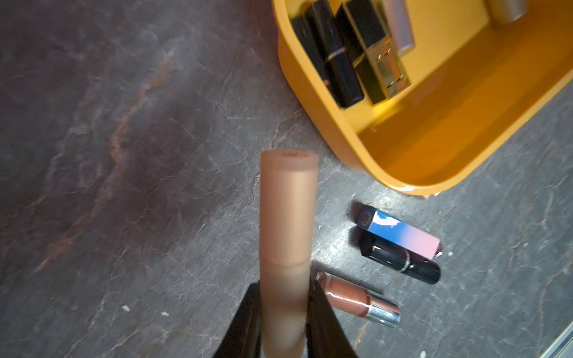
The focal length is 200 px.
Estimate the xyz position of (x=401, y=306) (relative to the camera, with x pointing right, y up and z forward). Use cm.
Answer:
(11.6, -12.0, 19.9)

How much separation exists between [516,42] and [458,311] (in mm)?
253

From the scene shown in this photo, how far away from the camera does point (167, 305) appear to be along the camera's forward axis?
0.538 feet

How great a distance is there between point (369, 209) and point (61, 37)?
263mm

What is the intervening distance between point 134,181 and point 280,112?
125 millimetres

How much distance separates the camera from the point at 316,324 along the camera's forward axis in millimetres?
68

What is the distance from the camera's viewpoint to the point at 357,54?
6.07 inches

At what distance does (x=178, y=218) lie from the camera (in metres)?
0.16

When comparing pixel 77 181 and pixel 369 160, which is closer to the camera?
pixel 369 160

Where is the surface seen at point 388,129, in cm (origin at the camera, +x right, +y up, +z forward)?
(9.4, 4.1, 18.1)

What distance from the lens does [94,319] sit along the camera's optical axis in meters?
0.16

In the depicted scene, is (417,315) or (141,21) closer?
(141,21)

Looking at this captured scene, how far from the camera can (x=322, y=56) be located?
15.2 cm

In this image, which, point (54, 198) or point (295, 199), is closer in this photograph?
point (295, 199)

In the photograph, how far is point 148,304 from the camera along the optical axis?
0.530 ft

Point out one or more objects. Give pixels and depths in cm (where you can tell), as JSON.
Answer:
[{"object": "beige lipstick", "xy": [286, 217]}, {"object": "black tube", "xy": [403, 263], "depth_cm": 17.4}, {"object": "brown tube", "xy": [357, 299], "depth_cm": 16.9}, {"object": "blue-pink case", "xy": [403, 232], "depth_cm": 17.2}]

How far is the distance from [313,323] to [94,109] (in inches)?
7.61

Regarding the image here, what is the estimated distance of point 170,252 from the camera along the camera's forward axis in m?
0.16
